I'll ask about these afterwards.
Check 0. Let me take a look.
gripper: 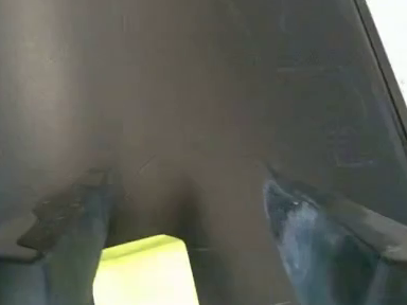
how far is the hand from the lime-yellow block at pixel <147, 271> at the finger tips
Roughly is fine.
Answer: 1 inch
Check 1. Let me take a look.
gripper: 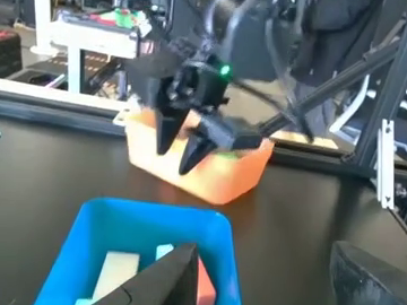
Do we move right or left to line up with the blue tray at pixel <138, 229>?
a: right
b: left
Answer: b
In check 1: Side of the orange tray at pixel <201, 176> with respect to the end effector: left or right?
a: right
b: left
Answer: b
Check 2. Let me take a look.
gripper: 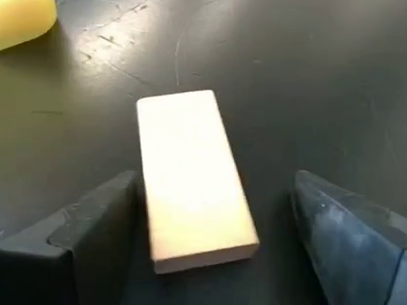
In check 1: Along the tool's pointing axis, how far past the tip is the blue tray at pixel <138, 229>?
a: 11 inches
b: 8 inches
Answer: b
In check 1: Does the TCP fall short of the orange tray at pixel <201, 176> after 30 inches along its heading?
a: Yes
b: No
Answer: b
